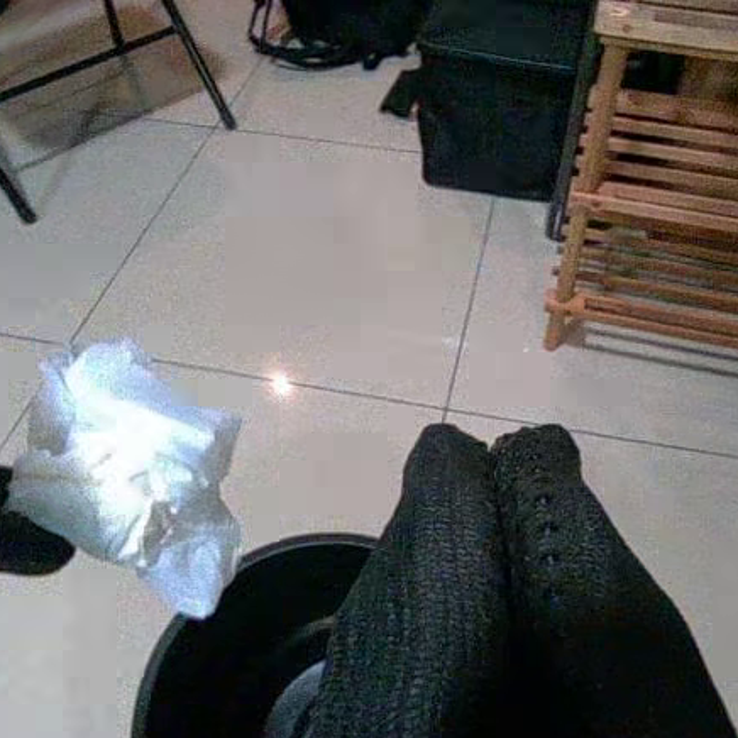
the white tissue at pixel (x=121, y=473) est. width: 6 cm
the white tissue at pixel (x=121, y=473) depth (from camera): 18 cm
